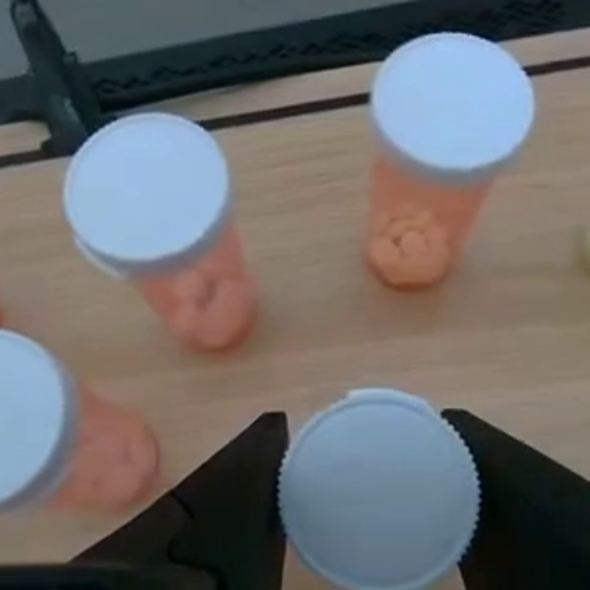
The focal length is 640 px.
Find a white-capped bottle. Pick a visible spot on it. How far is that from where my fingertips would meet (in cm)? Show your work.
Where the fingertips would meet: pixel (363, 441), depth ≈ 11.0 cm
White-capped bottle: pixel (379, 492), depth ≈ 8.5 cm
Ahead = object depth − fingertip depth = 8.5 − 11.0 = -2.5 cm
Right of the fingertips ≈ 0.0 cm
Down from the fingertips ≈ 0.3 cm
Distance = √(ahead² + right² + down²) = √((-2.5)² + 0.0² + 0.3²) = 2.5 cm
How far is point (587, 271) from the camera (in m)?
0.16
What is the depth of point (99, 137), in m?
0.10
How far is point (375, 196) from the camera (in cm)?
13.1
